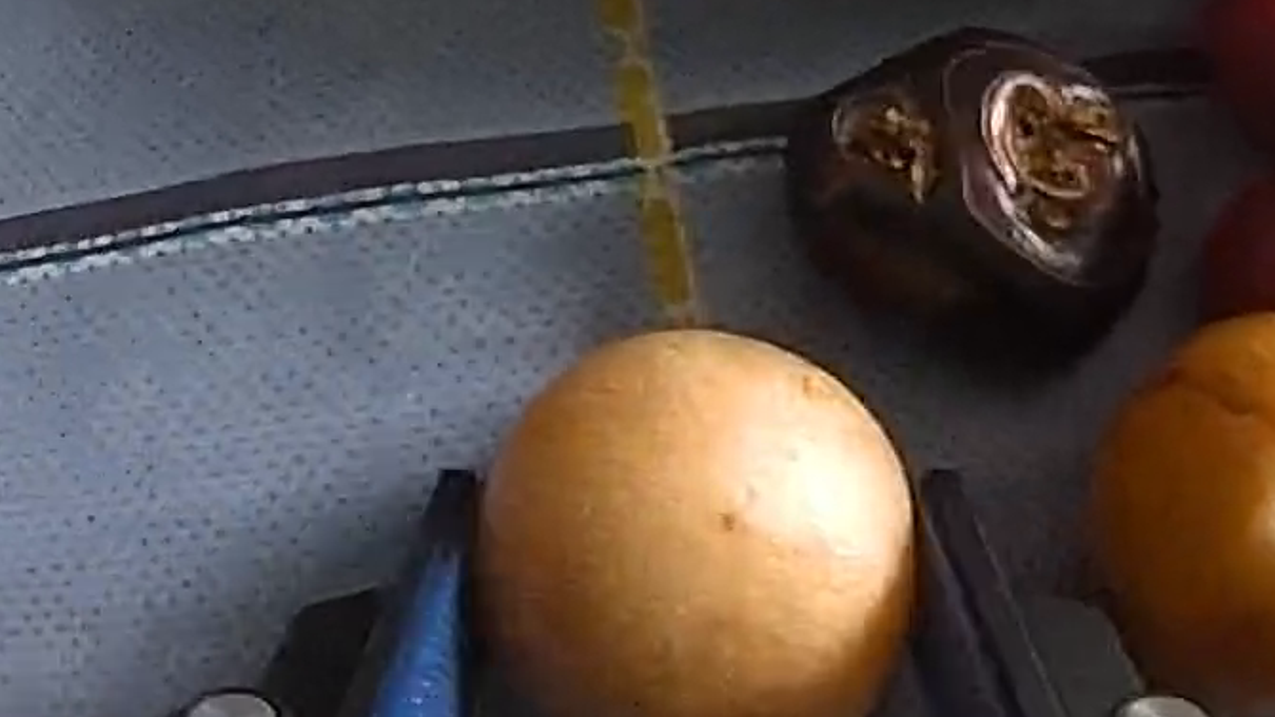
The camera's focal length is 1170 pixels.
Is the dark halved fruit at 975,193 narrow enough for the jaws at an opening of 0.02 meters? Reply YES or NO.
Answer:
NO.
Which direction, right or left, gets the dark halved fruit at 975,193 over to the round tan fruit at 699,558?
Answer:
left
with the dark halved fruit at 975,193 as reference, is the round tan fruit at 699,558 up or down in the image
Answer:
down
